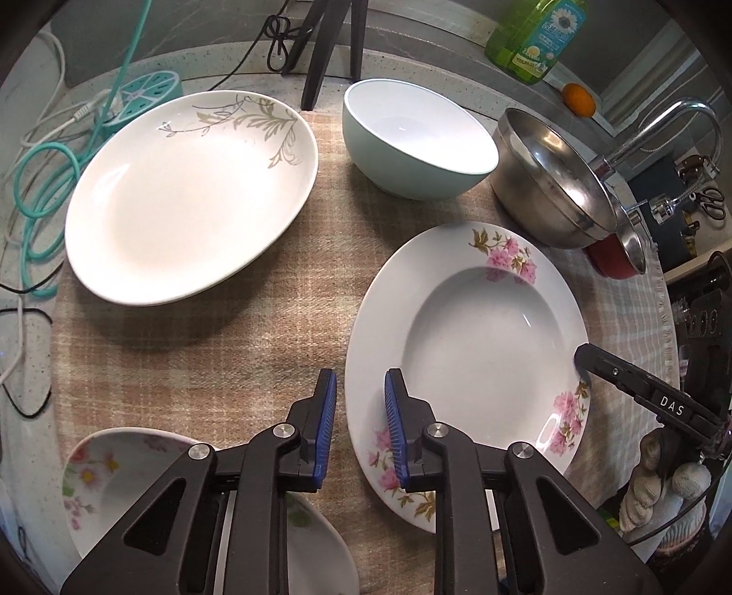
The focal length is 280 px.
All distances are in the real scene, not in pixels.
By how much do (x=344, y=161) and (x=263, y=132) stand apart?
0.224 feet

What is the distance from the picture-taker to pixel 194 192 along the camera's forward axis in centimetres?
15.8

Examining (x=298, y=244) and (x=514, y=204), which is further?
(x=514, y=204)

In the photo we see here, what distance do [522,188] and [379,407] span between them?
0.600ft

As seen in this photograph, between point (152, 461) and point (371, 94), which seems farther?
point (371, 94)

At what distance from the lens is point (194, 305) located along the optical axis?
13.9 cm

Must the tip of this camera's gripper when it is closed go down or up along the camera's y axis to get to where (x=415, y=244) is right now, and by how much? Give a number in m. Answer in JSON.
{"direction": "up", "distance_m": 0.068}

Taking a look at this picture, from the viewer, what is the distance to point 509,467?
0.060 meters

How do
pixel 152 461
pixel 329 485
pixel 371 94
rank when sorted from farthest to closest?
1. pixel 371 94
2. pixel 329 485
3. pixel 152 461

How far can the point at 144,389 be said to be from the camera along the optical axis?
0.120 metres

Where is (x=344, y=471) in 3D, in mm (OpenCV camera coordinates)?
(-9, 93, 137)

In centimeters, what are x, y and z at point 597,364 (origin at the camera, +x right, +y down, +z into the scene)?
(17.9, 4.5, 15.3)

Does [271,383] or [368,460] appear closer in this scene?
[368,460]

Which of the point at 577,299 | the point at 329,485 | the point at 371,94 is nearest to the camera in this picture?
the point at 329,485

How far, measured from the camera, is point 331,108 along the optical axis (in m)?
0.258

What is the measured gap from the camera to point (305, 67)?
0.260 m

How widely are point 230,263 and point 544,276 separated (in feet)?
0.695

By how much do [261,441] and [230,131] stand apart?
21.7 cm

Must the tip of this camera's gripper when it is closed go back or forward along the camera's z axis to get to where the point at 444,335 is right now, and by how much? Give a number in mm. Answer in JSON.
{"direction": "forward", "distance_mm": 34}

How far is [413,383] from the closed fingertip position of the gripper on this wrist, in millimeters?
36

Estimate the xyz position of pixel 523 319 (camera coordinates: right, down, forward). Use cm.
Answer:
(12.0, 1.1, 18.3)

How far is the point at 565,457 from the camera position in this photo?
14.6 cm

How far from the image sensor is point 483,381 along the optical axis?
0.166 meters

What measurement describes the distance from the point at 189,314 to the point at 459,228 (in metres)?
0.170

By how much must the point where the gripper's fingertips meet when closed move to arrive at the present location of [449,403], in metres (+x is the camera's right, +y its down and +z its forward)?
(0.054, 0.025, 0.025)

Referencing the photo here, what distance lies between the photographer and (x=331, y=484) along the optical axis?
0.436ft

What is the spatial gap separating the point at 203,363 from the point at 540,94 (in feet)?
1.822
